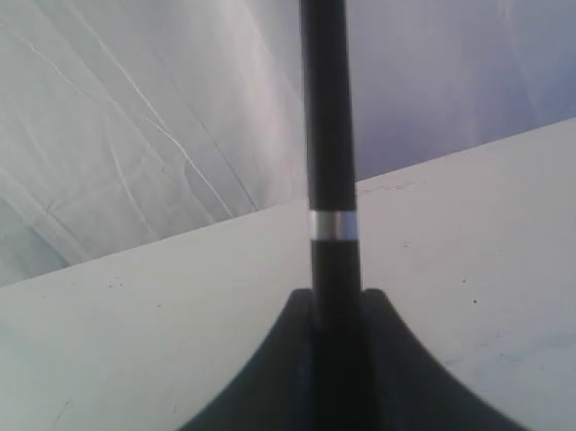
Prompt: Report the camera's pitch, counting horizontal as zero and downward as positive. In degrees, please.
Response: 27

